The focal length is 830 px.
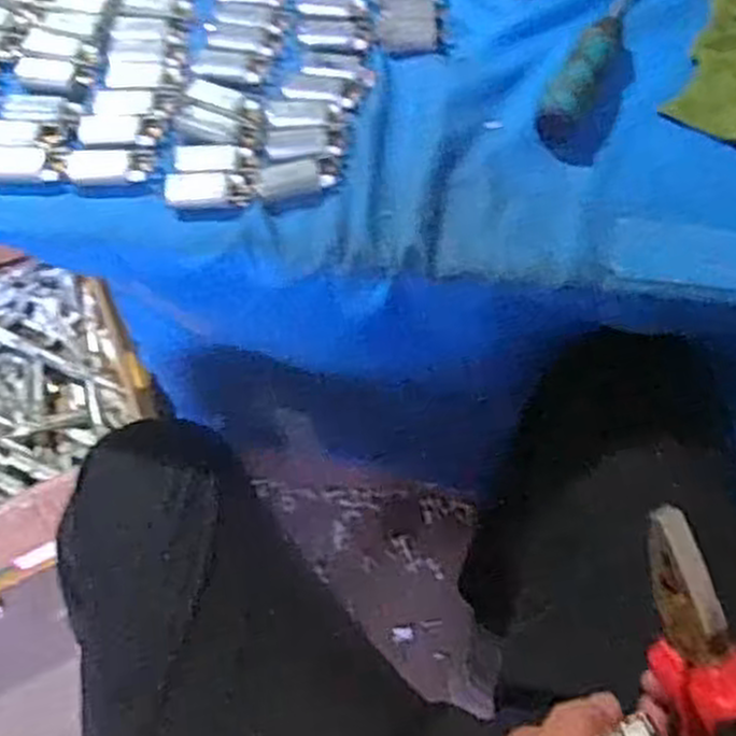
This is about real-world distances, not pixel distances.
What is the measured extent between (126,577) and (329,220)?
0.840 ft

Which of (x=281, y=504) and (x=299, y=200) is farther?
(x=281, y=504)

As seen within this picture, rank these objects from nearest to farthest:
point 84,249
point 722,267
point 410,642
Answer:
1. point 722,267
2. point 84,249
3. point 410,642

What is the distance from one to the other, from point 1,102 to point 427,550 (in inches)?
28.07

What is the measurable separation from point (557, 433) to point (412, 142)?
255 mm

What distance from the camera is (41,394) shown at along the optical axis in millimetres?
1094

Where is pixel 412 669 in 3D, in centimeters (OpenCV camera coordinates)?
(5.1, 33.6, 96.6)

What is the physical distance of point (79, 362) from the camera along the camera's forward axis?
1.117m

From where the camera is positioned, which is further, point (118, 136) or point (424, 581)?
point (424, 581)

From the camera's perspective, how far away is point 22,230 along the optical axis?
19.57 inches

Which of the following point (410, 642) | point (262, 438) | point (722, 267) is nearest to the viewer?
point (722, 267)

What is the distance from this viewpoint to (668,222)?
472 millimetres

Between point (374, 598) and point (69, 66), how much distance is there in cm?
70.1

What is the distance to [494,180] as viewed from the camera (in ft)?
1.585

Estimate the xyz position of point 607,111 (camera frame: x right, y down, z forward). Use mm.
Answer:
(148, -159, 499)

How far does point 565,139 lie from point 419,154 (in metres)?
0.088

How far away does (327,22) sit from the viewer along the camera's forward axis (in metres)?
0.526

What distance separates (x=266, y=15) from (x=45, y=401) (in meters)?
0.713

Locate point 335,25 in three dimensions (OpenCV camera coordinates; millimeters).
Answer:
(-21, -222, 524)

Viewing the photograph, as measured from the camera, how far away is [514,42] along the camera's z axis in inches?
20.76

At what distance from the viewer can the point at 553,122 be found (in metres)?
0.480

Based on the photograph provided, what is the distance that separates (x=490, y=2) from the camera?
0.541 metres

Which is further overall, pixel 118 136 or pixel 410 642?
pixel 410 642
